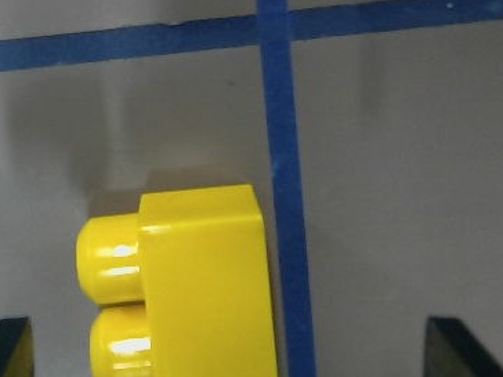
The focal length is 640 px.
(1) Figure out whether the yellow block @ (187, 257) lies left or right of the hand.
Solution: left
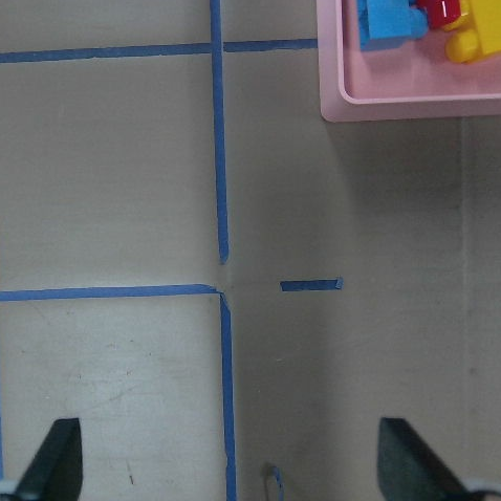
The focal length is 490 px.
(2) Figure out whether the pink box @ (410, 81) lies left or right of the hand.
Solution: right
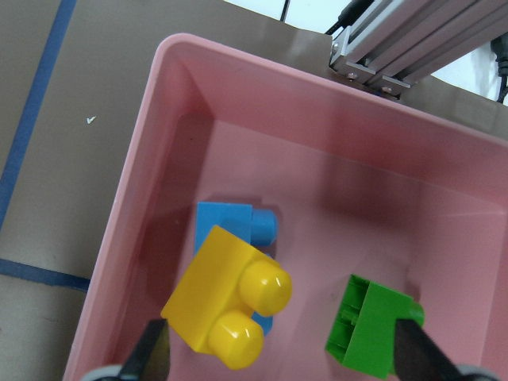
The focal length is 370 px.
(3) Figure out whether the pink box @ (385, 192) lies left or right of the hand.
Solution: right
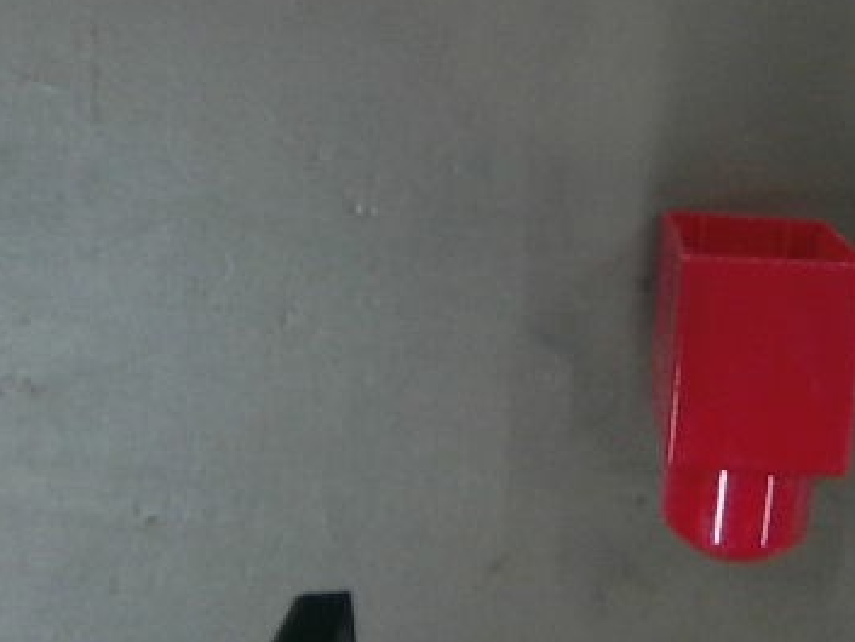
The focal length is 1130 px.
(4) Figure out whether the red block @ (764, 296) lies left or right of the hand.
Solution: right
